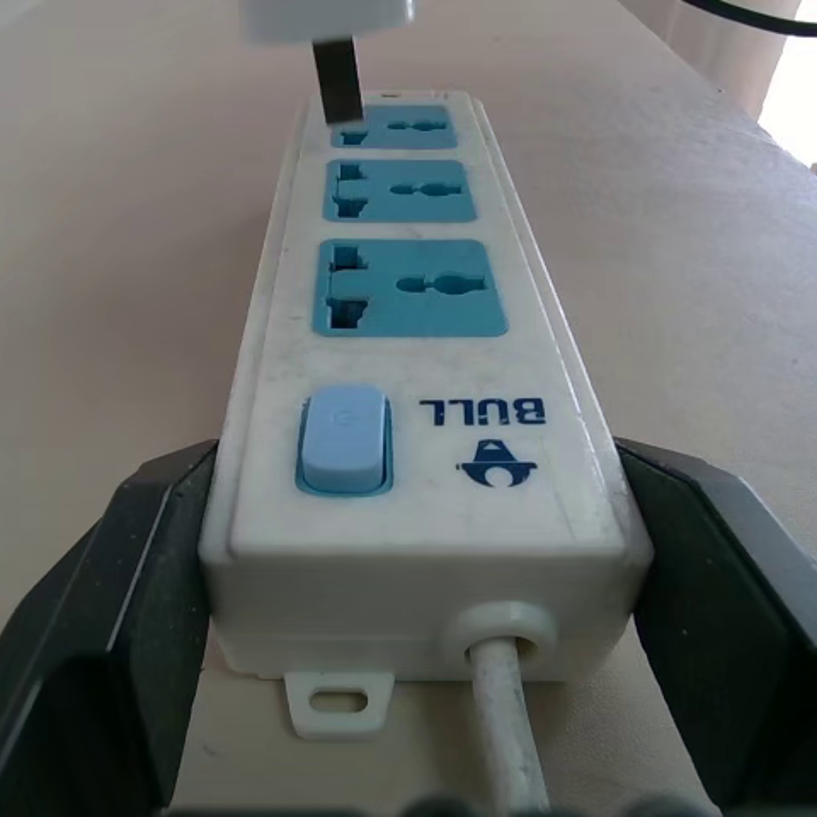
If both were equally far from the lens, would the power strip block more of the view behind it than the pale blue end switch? yes
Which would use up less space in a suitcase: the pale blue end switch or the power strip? the pale blue end switch
